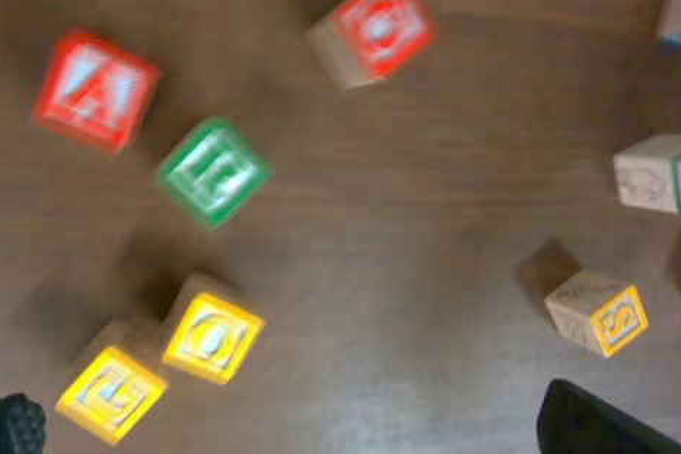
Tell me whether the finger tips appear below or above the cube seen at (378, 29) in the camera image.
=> below
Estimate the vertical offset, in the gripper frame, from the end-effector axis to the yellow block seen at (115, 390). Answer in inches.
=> 2.4 down
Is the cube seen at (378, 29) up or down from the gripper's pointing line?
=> up
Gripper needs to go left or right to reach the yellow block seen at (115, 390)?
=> left
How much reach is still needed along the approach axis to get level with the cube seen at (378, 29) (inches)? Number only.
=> 5.2
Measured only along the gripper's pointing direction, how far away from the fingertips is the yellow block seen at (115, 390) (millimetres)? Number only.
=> 73
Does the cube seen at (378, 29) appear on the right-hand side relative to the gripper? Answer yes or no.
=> yes
